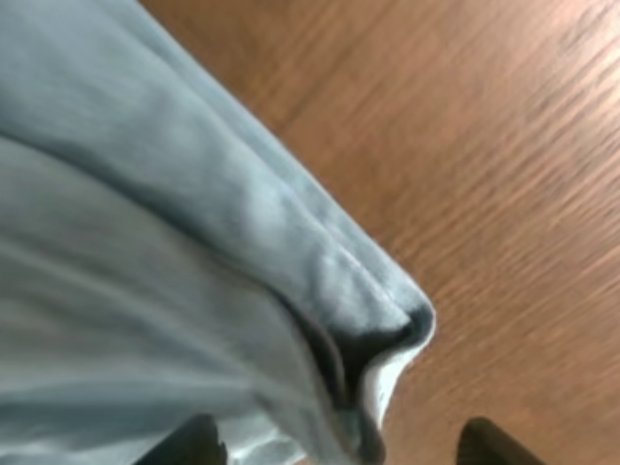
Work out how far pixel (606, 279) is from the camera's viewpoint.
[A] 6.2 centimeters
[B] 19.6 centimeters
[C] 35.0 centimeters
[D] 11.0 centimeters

[D]

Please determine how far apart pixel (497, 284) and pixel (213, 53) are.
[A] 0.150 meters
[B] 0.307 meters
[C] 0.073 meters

[C]

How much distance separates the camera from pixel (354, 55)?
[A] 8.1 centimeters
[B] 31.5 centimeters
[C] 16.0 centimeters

[A]

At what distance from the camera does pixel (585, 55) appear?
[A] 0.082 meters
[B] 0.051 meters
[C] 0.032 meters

[A]

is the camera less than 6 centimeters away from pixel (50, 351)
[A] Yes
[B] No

[B]

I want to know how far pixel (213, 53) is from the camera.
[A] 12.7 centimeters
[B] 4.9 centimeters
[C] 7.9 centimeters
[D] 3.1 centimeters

[C]

